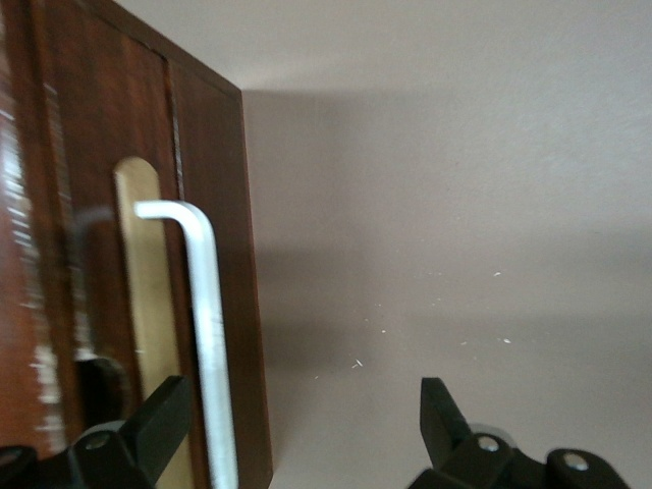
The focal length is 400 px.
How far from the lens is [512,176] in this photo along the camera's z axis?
11.70 inches

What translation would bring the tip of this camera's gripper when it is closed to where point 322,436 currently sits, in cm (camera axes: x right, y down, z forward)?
(0.4, 10.6, 18.8)

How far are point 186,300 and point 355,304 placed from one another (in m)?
0.151

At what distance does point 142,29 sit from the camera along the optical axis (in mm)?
198

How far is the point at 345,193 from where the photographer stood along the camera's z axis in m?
0.322

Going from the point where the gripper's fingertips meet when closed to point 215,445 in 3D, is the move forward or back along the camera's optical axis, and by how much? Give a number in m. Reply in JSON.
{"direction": "forward", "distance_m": 0.026}

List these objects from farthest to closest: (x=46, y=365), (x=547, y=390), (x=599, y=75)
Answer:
(x=547, y=390), (x=599, y=75), (x=46, y=365)

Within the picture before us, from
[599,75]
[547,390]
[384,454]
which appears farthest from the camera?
[384,454]

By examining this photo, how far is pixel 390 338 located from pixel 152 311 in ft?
0.658

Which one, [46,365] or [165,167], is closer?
[46,365]

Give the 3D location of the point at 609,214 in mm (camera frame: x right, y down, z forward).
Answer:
(207, -25, 288)

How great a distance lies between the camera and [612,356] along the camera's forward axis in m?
0.300

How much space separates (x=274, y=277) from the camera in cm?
34.2

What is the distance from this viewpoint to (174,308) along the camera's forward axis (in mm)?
211

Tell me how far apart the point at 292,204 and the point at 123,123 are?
0.164 metres

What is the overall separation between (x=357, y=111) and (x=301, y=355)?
0.689 feet

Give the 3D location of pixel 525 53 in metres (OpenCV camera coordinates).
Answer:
(0.143, -0.143, 0.285)

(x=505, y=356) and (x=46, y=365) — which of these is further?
(x=505, y=356)

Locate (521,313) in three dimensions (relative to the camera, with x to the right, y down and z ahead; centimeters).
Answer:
(15.1, 5.1, 30.8)

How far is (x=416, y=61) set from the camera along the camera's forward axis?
29.9cm

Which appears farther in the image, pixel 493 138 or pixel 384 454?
pixel 384 454

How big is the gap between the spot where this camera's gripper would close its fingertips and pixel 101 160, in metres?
0.132

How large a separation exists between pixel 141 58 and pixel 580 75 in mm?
289

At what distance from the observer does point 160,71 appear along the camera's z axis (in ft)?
0.697

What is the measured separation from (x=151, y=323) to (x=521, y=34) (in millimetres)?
311

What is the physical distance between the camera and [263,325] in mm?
349

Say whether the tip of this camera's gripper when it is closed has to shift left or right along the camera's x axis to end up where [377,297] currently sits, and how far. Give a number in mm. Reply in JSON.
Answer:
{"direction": "right", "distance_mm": 50}
